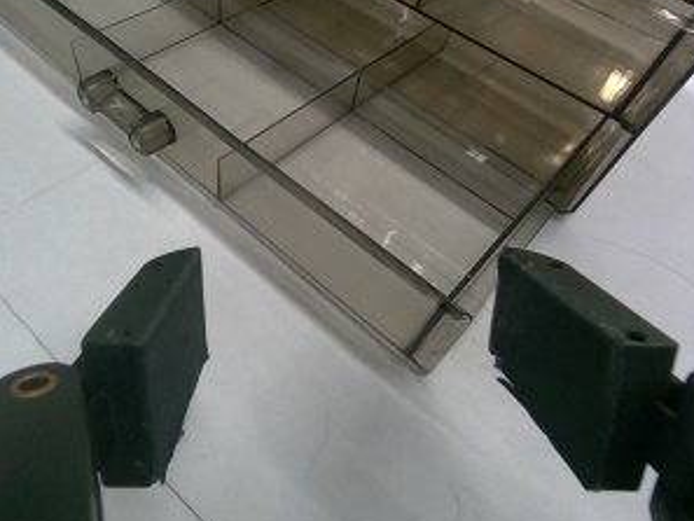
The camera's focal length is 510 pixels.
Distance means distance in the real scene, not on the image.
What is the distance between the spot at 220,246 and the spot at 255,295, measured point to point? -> about 1.9 centimetres
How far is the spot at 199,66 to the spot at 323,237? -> about 10.8 centimetres
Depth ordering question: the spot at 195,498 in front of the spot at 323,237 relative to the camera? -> yes
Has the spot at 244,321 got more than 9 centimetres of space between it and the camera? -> yes
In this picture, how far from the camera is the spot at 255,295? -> about 13.9 centimetres
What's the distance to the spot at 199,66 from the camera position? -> about 19.2 centimetres
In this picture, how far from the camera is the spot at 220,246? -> about 14.6 centimetres
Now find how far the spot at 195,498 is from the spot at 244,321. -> about 4.5 centimetres
